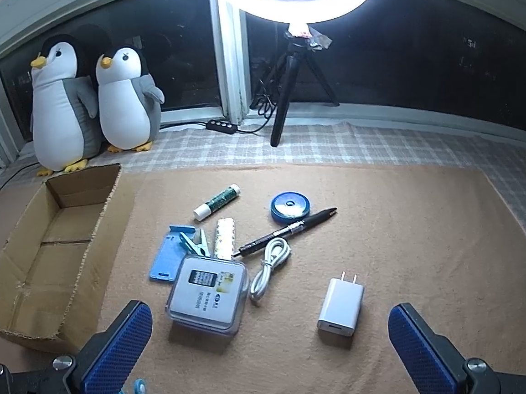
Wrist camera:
Measured across, the blue round tape comes to 4.9 cm.
Of the white plug charger and the glue stick, nearest the camera position is the white plug charger.
The distance from the white plug charger located at (342, 304) to the glue stick located at (203, 211) is 20.6 cm.
